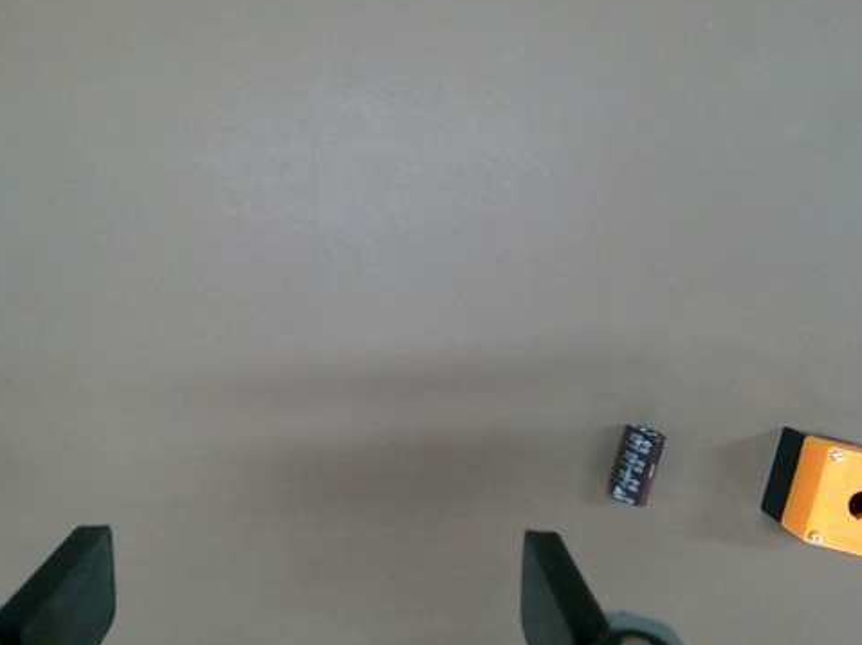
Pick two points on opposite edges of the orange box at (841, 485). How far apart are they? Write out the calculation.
True size ≈ 8.2 cm
Opposite edges: (824, 547), (854, 444)
Size in the image = √((854 − 824)² + (547 − 444)²) = 107 px
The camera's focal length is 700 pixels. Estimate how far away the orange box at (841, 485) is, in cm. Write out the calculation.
Depth = focal length × true size ÷ size in the image = 700 × 8.2 ÷ 107 = 53.6 cm
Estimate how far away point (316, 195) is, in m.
0.58
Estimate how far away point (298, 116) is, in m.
0.58
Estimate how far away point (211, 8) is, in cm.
57.6
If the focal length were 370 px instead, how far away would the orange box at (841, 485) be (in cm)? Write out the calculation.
Depth = focal length × true size ÷ size in the image = 370 × 8.2 ÷ 107 = 28.4 cm
